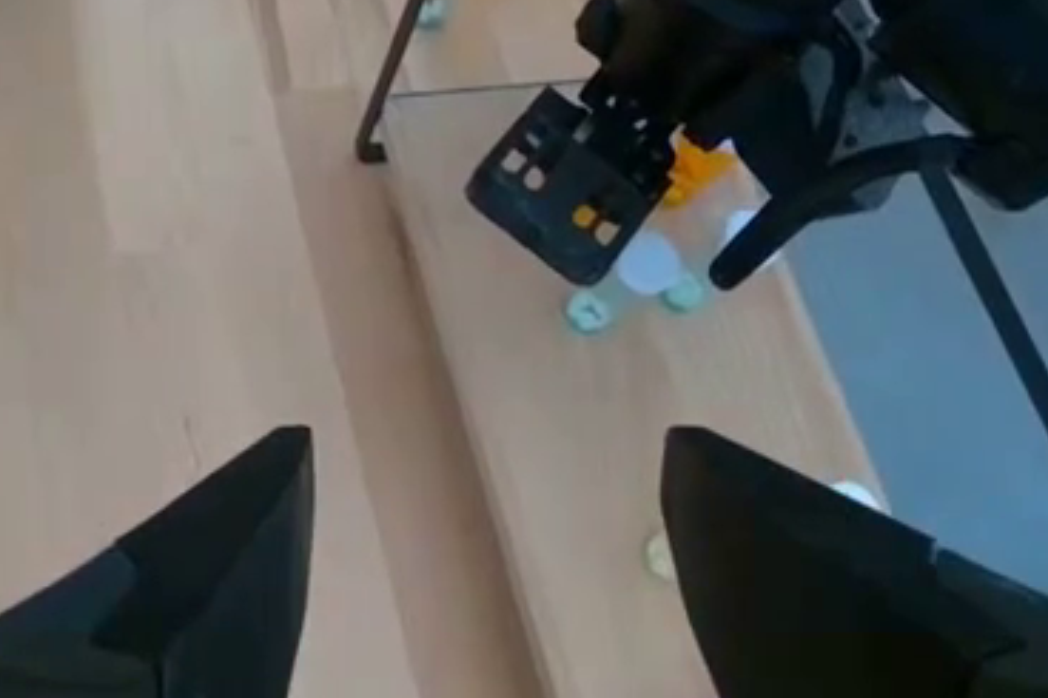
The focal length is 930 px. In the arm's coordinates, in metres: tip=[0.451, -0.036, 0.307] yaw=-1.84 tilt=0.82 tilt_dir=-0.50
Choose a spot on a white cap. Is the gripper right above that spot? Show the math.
White cap: pixel (647, 266)
Spot straight below the gripper: (239, 660)
Offset right in the image ≈ 0.149 m
Offset up in the image ≈ 0.150 m
Image right, in the arm's axes = (cos(yaw), sin(yaw)) = (cos(-1.84), sin(-1.84)) = (-0.266, -0.964)
Image up, in the arm's axes = (-sin(yaw), cos(yaw)) = (0.964, -0.266)
Move = offset right · image right + offset up · image up = 0.149 · (-0.266, -0.964) + 0.150 · (0.964, -0.266) = (0.105, -0.184) m
Target = tip + move = (0.451, -0.036) + (0.105, -0.184) = (0.556, -0.220) m
Length of the move = √(0.105² + (-0.184)²) = 0.212 m
Lined up (within 0.02 m)? 0.212 ≥ 0.02, so no
